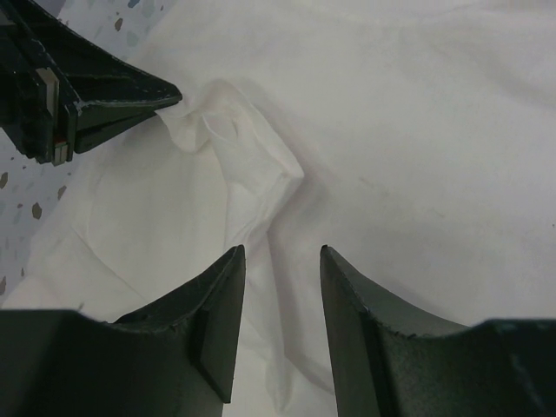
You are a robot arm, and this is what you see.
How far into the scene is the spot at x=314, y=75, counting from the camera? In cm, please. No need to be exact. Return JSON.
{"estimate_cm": 24}
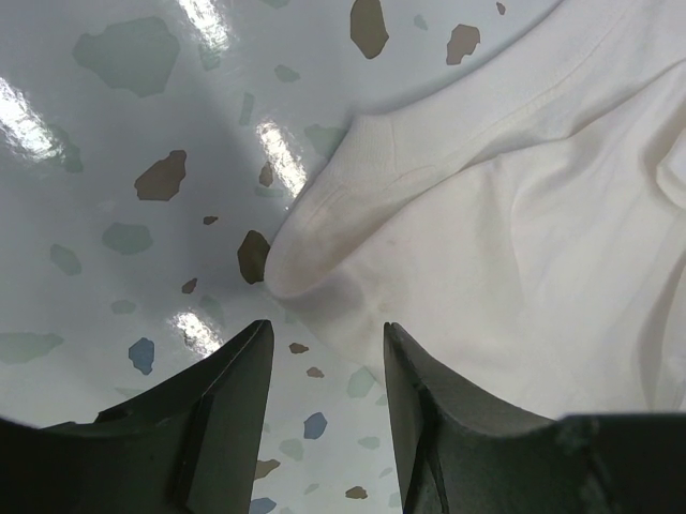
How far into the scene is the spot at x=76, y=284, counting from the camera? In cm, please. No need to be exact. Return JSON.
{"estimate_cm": 14}
